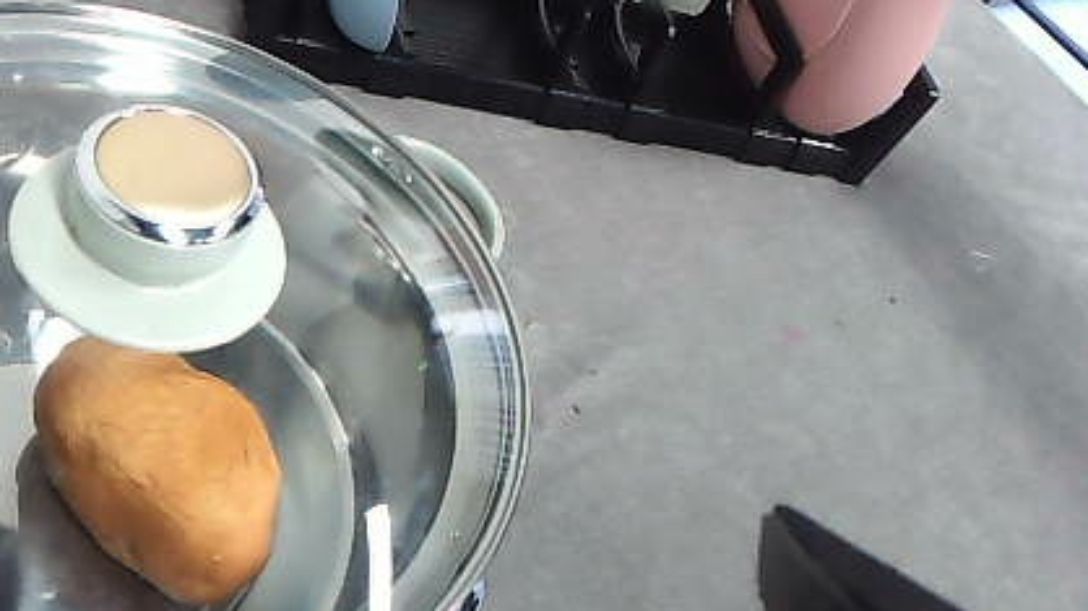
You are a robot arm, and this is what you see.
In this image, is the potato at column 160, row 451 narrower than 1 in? No
